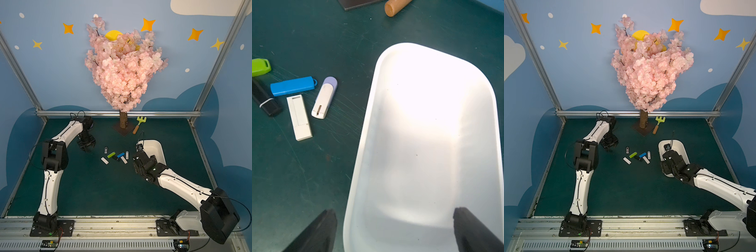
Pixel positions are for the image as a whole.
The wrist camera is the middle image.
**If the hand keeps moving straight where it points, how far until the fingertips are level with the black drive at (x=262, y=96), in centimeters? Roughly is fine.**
Looks like 14 centimeters.

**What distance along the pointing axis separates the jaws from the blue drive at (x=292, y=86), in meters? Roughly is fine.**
0.16 meters forward.

